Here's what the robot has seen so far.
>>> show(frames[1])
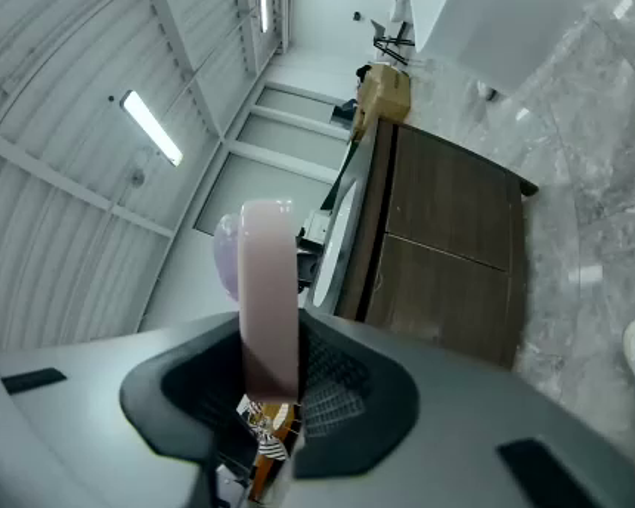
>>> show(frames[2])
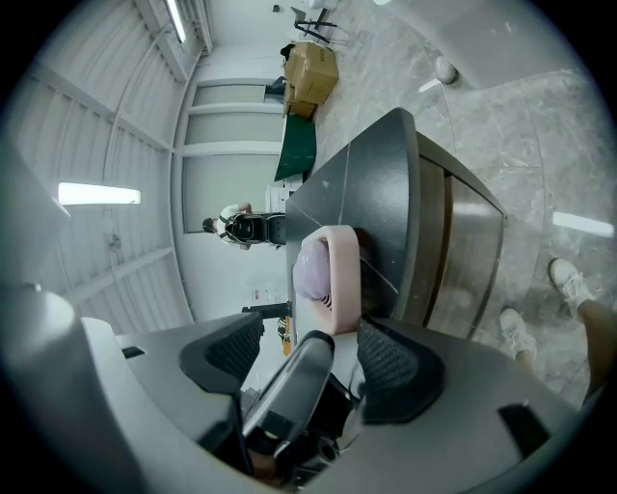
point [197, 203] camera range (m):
2.44
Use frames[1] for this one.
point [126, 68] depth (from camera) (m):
1.15
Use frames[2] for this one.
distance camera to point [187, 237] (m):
2.45
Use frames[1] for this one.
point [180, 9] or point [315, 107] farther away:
point [315, 107]
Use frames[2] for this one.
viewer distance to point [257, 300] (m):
2.65
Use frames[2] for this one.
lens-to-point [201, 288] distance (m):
2.67
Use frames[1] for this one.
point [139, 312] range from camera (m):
2.81
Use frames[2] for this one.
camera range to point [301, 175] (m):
2.73
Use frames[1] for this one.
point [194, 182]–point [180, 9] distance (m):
2.49
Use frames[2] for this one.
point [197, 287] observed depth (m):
2.63
